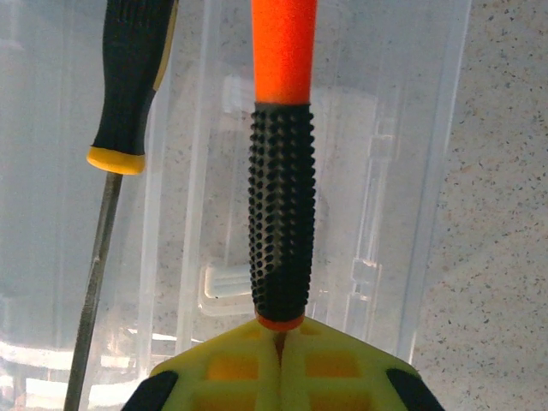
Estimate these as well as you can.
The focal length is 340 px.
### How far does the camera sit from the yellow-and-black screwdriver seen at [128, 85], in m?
0.081 m

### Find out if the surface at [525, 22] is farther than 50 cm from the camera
no

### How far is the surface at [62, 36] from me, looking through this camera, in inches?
7.3 in

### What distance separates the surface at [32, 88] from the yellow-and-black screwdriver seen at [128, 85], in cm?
15.3 cm

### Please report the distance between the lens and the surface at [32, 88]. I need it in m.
0.188 m

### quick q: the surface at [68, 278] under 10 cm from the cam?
no

